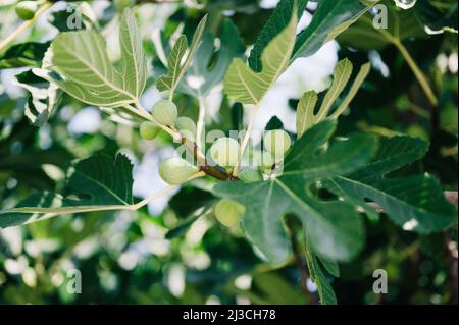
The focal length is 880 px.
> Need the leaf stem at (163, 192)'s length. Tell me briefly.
Best guess, 2.9 in.
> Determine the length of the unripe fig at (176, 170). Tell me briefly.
Maybe 1.2 in.
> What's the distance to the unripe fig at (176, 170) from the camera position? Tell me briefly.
Close to 27.9 in.
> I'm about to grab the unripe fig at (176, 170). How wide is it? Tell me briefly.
Approximately 0.9 in.
